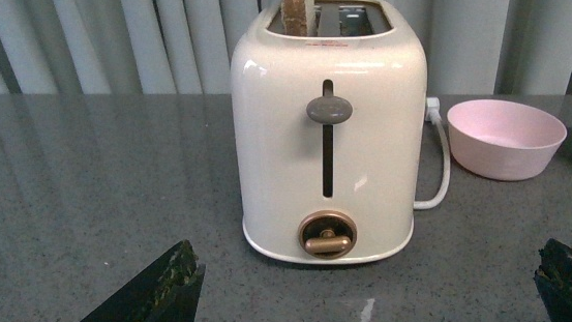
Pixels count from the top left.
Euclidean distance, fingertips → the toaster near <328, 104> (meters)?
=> About 0.126 m from the toaster near <328, 104>.
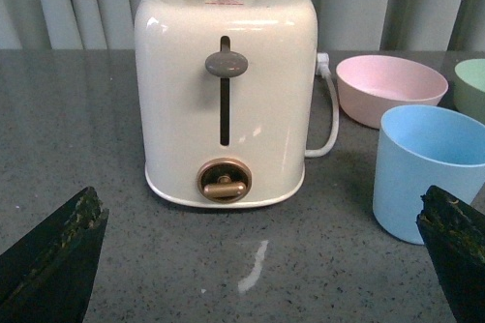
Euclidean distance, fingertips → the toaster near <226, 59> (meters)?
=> About 0.127 m from the toaster near <226, 59>.
